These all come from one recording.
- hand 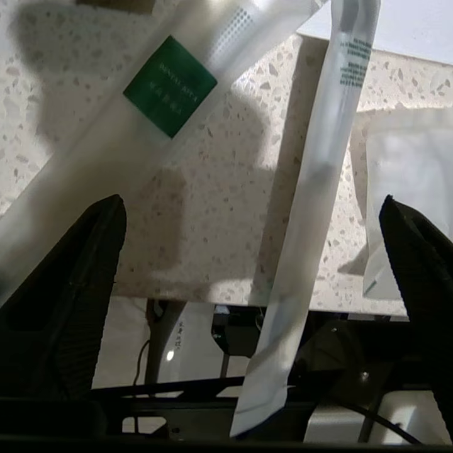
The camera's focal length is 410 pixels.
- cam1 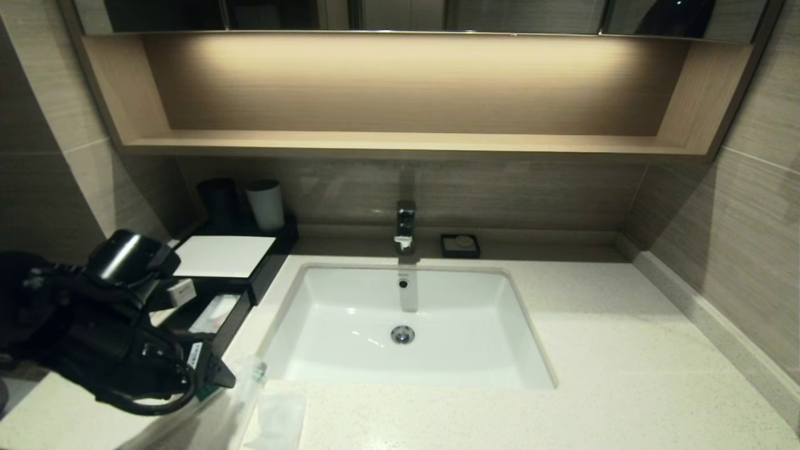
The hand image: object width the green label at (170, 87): 2.5 cm
